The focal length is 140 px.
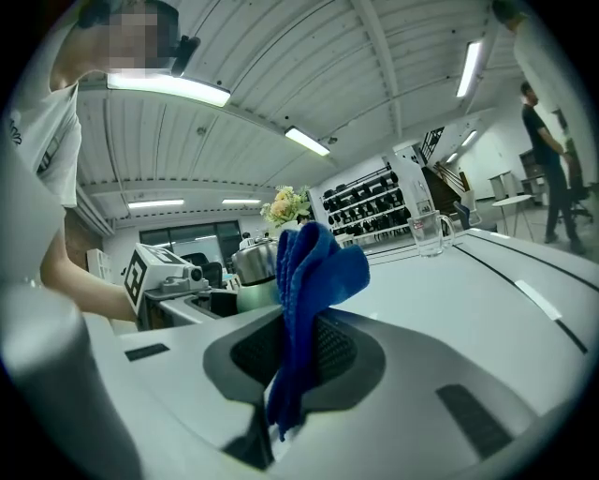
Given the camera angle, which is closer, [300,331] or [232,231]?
[300,331]

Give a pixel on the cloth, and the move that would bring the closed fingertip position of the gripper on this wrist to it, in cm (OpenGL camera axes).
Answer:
[314,280], offset (1.6, 2.4, 1.5)

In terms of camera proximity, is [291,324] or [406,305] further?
[406,305]

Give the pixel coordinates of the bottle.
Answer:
(250,271)

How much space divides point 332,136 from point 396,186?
1764 millimetres

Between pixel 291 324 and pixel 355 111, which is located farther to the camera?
pixel 355 111

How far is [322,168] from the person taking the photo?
387.6 cm

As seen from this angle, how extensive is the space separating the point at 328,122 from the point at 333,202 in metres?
1.907

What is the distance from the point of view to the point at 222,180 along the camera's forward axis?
293.7 centimetres

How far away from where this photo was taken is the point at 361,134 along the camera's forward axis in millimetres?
2636

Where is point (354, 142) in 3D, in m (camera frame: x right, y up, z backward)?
(1.282, 2.266, -2.877)

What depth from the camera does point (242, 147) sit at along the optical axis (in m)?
2.197

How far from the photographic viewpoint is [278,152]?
2.666 m

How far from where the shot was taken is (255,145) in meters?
2.272

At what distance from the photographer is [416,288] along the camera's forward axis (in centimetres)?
17.8

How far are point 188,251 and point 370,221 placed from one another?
208.91 inches

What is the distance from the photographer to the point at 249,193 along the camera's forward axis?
3.800m

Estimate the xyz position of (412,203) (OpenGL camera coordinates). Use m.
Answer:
(2.508, 0.743, -2.641)

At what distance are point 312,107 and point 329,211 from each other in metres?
2.441
